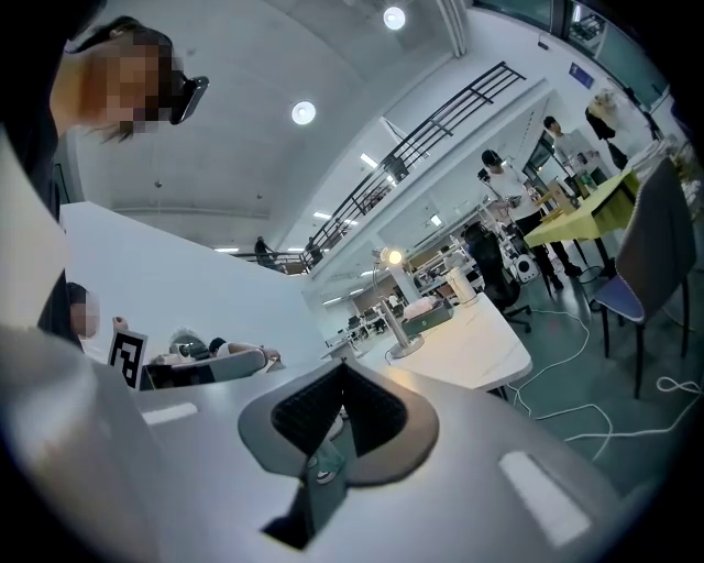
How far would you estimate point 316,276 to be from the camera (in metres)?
4.75

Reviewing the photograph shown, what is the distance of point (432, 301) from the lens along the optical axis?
739 mm

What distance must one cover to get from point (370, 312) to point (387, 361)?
6857 mm

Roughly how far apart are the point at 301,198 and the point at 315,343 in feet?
15.42

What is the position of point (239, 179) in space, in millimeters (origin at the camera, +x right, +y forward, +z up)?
(-3117, 3889, 2780)

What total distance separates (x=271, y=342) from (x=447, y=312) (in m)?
1.93

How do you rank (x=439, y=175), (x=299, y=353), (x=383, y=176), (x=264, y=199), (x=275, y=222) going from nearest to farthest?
(x=299, y=353) < (x=439, y=175) < (x=383, y=176) < (x=264, y=199) < (x=275, y=222)

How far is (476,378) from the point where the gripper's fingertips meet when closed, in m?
0.30

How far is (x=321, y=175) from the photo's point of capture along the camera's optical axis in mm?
4444

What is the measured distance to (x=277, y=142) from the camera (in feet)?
11.31

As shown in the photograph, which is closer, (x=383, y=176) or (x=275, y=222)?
(x=383, y=176)

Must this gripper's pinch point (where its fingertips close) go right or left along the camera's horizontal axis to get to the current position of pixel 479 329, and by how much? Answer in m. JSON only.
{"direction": "right", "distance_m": 0.390}

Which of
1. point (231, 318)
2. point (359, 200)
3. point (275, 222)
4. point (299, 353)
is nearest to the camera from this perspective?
point (231, 318)

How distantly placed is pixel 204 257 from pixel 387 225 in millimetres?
3300

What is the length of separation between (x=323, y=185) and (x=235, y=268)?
169.21 inches

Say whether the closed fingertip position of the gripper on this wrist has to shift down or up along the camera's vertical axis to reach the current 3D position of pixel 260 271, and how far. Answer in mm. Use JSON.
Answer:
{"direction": "up", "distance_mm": 133}

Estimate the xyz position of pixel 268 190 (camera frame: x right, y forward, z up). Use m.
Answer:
(-2.514, 4.684, 2.735)

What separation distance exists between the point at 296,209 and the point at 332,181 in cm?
156.0

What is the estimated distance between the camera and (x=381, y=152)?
185.58 inches

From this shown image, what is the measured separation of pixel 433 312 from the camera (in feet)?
2.27

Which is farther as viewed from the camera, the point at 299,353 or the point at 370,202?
the point at 370,202

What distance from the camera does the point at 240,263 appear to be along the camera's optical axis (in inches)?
82.77

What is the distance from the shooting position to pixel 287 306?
231.7cm

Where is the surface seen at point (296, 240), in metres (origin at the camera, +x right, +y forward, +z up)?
(-2.236, 6.984, 1.577)

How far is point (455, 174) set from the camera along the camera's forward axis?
2.58m

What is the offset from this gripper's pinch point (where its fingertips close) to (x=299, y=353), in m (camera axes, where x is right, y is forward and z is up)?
(-0.624, 1.921, -0.960)

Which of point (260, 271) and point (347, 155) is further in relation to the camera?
point (347, 155)
